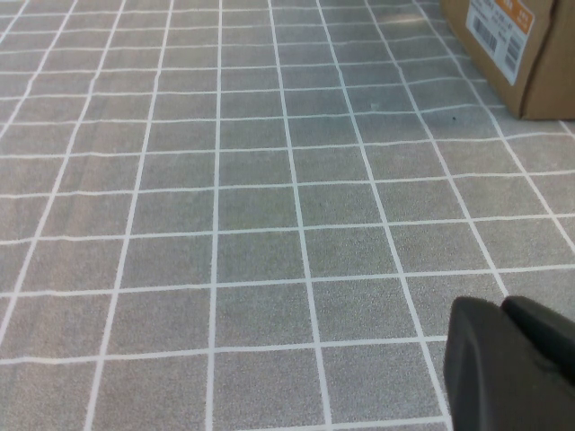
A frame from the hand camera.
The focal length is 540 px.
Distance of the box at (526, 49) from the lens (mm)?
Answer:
360 millimeters.
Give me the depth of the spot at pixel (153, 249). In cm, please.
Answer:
29.4 centimeters.
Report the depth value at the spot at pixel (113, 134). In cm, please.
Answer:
37.4 centimeters.
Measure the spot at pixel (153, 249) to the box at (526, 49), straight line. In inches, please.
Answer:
10.6 inches.
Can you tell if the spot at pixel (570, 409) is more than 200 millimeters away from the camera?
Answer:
No.
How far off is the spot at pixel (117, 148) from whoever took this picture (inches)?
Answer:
14.2 inches.
